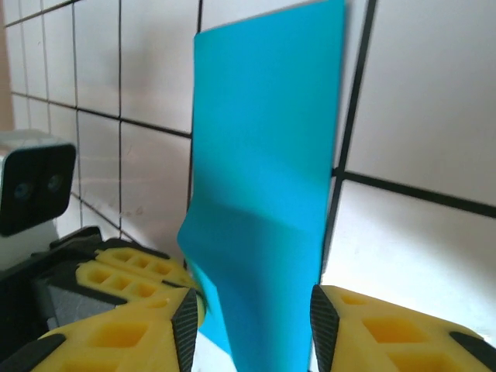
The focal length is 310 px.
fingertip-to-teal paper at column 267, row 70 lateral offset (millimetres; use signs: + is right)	+7
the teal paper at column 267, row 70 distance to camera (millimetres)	144
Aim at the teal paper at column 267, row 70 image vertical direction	up
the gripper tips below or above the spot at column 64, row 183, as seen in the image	below
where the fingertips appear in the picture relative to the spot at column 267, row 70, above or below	below
